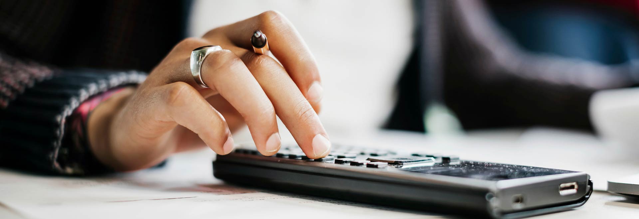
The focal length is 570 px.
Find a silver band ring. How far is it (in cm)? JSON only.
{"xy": [199, 61], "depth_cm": 30.9}
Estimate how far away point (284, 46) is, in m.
0.32
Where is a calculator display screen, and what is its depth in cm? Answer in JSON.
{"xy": [488, 171], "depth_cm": 24.9}
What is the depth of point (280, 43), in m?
0.32
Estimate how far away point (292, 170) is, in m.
0.28
